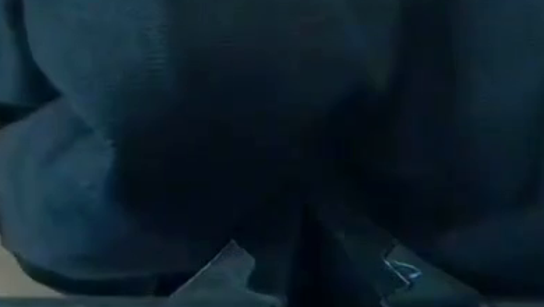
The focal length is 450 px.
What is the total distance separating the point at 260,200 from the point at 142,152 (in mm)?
29

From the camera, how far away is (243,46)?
0.09 m

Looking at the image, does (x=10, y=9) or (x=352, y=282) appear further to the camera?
(x=10, y=9)

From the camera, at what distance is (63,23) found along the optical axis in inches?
3.46

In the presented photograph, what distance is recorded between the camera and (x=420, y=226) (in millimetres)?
105

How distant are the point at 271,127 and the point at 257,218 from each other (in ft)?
0.07

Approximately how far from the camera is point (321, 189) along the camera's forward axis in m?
0.10

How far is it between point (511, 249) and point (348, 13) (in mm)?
62

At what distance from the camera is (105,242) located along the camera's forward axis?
0.10 m

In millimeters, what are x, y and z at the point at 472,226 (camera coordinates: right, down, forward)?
(44, 16, 103)

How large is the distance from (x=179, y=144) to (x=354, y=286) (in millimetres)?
46

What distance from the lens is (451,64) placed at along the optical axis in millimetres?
98

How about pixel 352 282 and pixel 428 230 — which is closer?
pixel 352 282

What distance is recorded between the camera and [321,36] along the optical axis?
0.09 m

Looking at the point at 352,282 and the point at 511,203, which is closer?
the point at 352,282

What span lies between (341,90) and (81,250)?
0.07 m

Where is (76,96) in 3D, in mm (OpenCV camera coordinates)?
(-40, -11, 89)

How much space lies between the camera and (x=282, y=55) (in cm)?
9.0

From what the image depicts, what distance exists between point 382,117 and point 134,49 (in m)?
0.05

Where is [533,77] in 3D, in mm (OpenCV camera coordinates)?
(54, -16, 94)

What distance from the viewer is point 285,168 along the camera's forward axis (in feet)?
0.34
